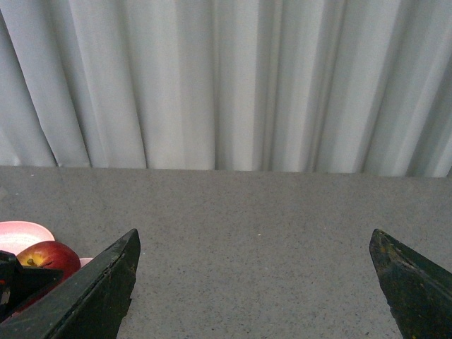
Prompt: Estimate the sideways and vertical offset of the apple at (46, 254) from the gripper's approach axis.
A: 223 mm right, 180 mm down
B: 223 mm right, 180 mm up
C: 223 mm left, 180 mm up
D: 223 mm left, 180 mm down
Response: D

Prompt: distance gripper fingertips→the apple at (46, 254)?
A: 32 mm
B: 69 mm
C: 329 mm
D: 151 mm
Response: C

